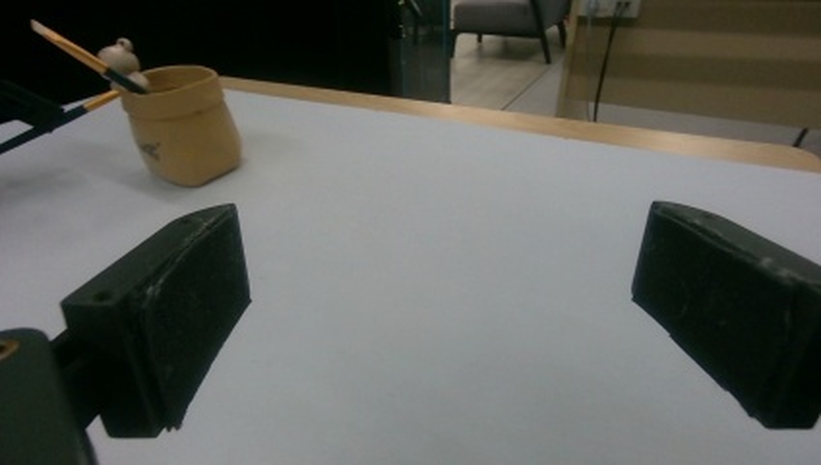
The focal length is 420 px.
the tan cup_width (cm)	7.3
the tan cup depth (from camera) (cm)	31.4
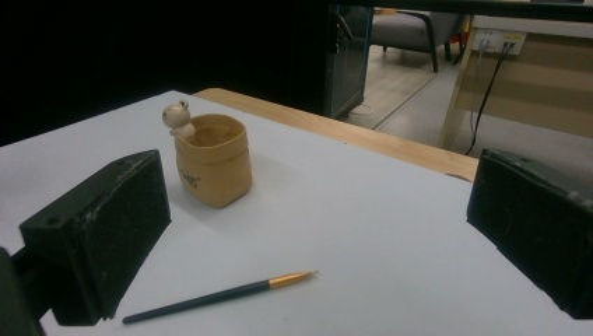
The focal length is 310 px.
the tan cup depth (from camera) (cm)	28.7
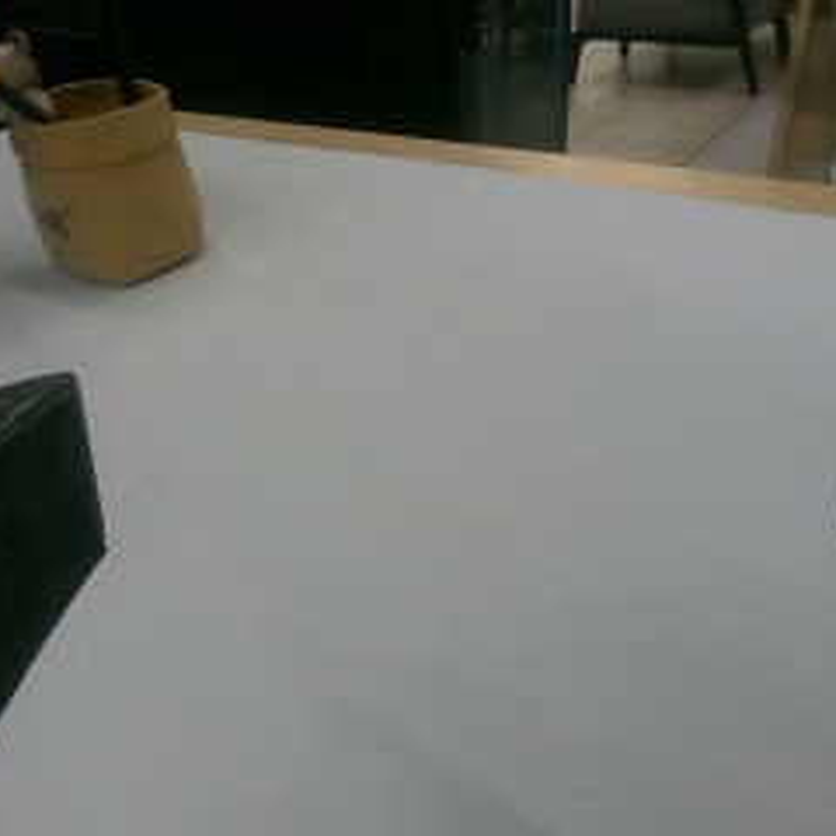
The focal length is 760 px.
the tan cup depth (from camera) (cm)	32.5
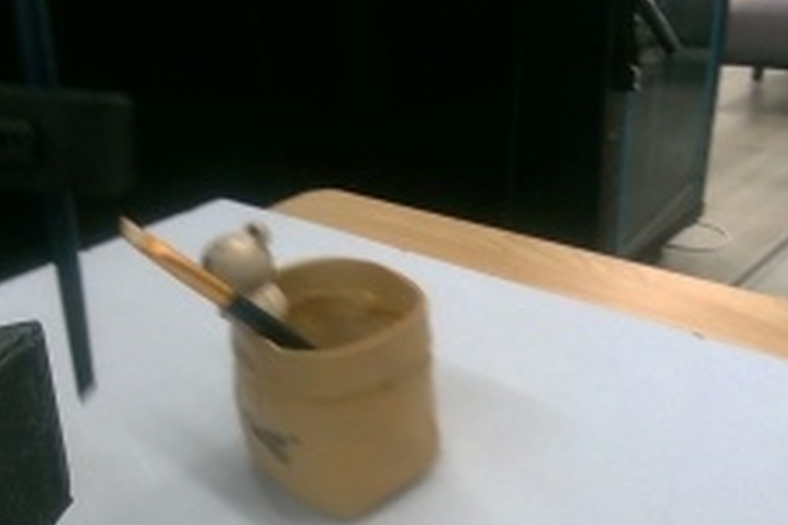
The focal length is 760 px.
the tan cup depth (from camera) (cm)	26.2
